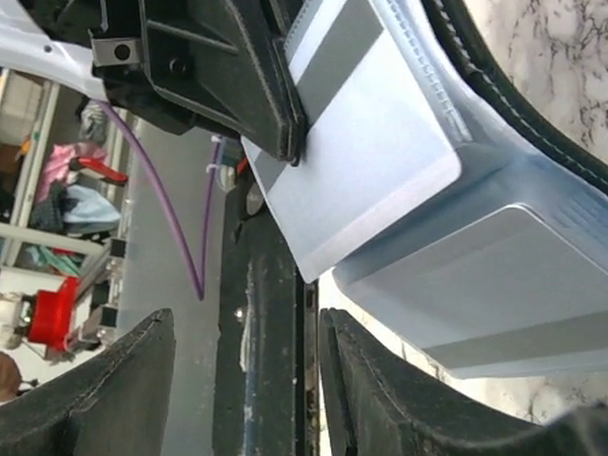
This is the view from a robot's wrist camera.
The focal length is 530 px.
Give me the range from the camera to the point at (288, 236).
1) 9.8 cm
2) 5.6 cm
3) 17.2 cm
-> 3)
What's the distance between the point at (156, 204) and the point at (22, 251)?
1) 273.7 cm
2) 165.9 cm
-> 2)
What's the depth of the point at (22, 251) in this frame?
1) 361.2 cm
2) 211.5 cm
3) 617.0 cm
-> 2)
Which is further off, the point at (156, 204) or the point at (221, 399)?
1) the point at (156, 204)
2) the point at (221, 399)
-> 1)
